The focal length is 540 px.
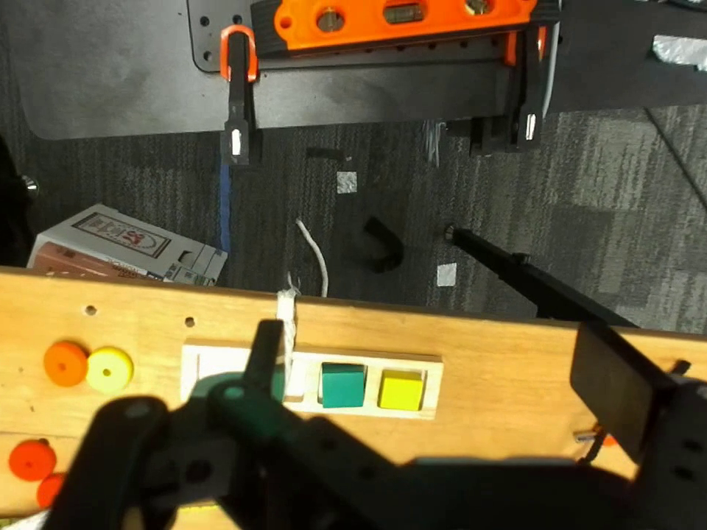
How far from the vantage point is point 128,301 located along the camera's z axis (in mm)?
430

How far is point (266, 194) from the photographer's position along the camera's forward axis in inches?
52.27

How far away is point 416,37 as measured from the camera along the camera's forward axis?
424 millimetres

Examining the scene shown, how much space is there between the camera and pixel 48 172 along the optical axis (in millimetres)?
1275

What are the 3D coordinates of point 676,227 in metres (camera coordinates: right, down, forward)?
(0.824, -0.097, 1.423)

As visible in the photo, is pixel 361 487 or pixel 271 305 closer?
pixel 361 487

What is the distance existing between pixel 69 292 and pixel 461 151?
1.06m

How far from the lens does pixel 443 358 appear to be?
46.1 cm

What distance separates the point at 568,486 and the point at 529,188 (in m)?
1.35

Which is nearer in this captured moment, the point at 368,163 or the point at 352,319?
the point at 352,319

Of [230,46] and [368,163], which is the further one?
[368,163]

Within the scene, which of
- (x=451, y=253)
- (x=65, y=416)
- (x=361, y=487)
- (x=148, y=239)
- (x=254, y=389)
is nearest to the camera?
(x=361, y=487)

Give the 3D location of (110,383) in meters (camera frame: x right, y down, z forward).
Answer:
(-0.203, 0.099, 0.442)

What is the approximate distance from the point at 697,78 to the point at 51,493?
66.3 centimetres

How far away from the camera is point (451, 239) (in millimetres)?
1384

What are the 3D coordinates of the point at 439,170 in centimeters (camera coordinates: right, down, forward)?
(20.9, -23.2, 133.7)

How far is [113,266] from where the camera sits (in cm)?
103.6

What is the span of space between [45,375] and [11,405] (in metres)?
0.04

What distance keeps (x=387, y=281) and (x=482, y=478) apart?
1334mm

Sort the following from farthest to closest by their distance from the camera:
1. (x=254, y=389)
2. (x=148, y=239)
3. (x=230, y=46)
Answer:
(x=148, y=239)
(x=230, y=46)
(x=254, y=389)

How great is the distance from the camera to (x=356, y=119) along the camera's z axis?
45.9 cm

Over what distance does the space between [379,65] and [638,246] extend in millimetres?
1233

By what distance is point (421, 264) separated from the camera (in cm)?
141.7
